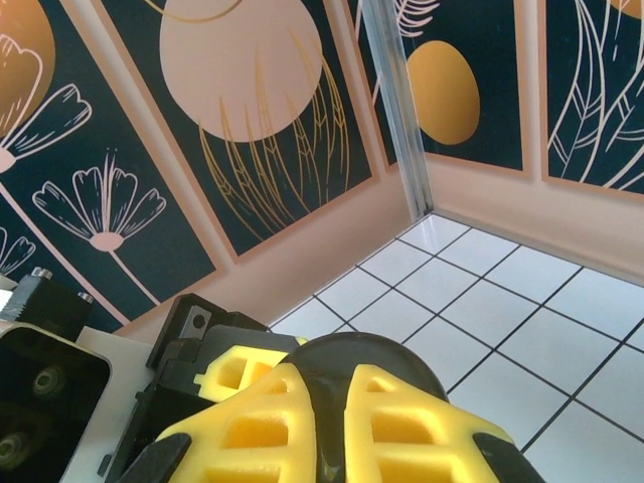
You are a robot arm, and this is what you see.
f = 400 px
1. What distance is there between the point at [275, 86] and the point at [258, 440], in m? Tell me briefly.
Estimated: 0.636 metres.
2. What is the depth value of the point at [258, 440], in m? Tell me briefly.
Its depth is about 0.072 metres.
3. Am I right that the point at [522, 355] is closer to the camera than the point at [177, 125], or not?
Yes
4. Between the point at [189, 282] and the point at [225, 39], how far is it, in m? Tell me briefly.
I get 0.381 metres.
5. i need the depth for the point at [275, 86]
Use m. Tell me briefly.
It's 0.634 metres away.
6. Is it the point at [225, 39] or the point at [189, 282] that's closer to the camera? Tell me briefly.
The point at [225, 39], by the look of it.
